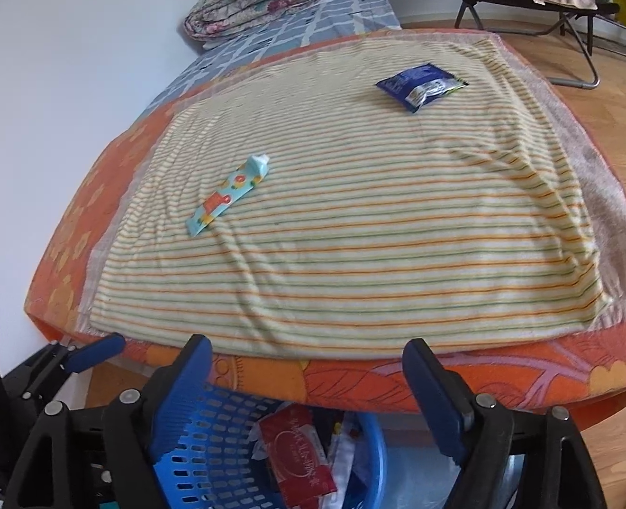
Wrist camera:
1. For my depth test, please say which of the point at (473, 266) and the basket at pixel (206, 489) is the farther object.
The basket at pixel (206, 489).
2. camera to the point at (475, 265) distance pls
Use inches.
6.9 inches.
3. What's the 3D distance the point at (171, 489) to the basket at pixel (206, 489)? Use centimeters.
6.0 centimeters.
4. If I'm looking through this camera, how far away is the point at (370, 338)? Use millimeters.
178 millimeters.
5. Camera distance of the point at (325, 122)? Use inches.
12.0 inches.
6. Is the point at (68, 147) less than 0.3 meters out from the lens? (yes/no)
No.
